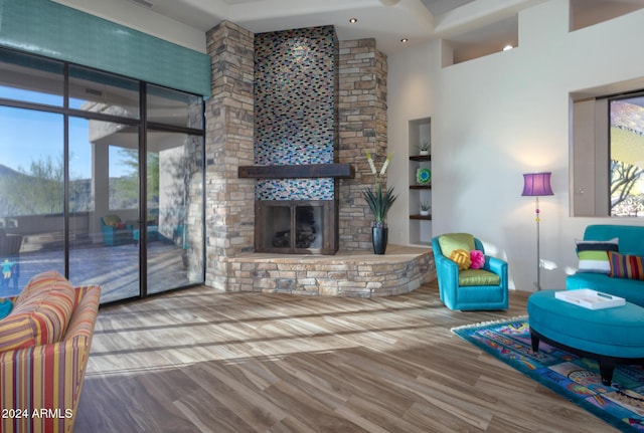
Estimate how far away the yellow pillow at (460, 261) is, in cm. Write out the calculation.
Edges: (449, 257), (470, 257)
Actual span ≈ 25.7 cm
Span in pixels = 470 − 449 = 21 px
Focal length ≈ 360 px
Distance = focal length × actual span / span in pixels = 360 × 25.7 / 21 = 440.6 cm
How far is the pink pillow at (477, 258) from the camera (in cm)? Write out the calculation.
Edges: (477, 249), (477, 269)
Actual span ≈ 24.0 cm
Span in pixels = 269 − 249 = 20 px
Distance = focal length × actual span / span in pixels = 360 × 24.0 / 20 = 432.0 cm
